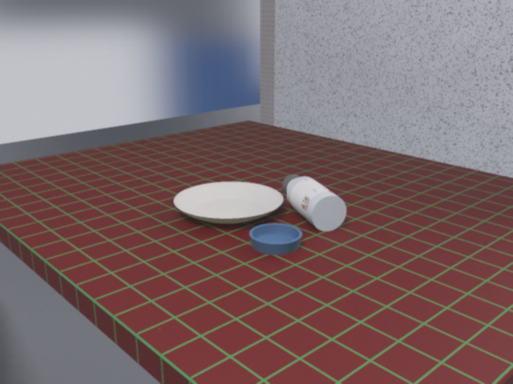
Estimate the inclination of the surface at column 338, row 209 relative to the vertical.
About 0 degrees
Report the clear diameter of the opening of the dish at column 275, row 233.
About 2 inches
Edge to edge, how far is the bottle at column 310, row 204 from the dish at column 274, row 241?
About 1 inch
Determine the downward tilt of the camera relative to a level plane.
About 19 degrees
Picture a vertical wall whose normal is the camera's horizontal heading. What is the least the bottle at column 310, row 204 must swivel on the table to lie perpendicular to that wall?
About 18 degrees
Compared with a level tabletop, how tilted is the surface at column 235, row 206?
About 0 degrees
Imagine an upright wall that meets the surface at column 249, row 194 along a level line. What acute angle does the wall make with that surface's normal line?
About 30 degrees
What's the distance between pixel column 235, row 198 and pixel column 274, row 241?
About 6 inches
